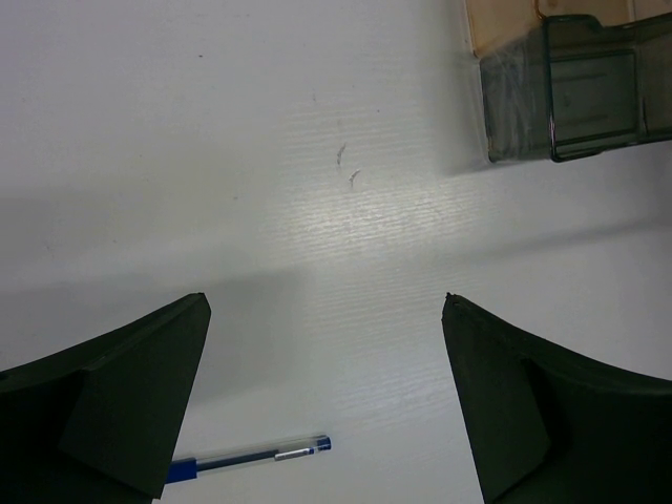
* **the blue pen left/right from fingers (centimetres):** 8.6 to the left
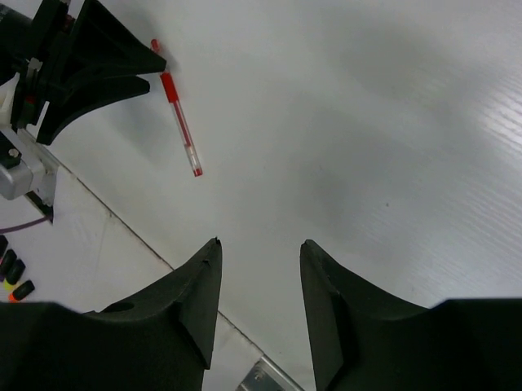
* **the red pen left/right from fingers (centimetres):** 10.1 to the left
